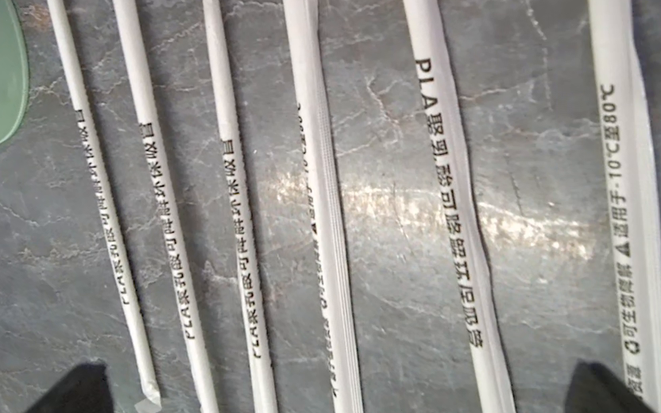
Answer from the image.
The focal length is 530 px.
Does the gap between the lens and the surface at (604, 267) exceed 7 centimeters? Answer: yes
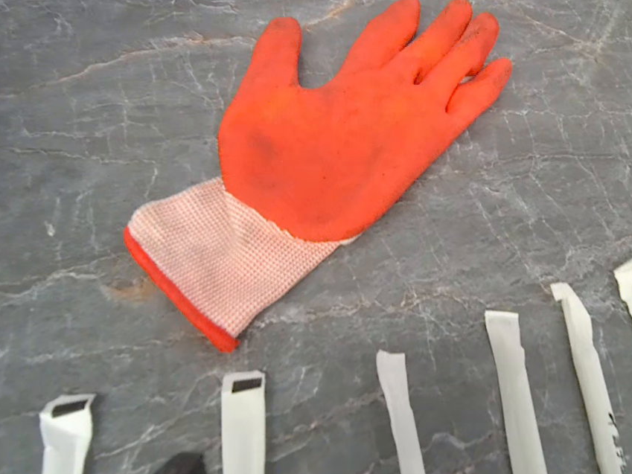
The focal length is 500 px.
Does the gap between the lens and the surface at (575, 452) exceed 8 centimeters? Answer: yes
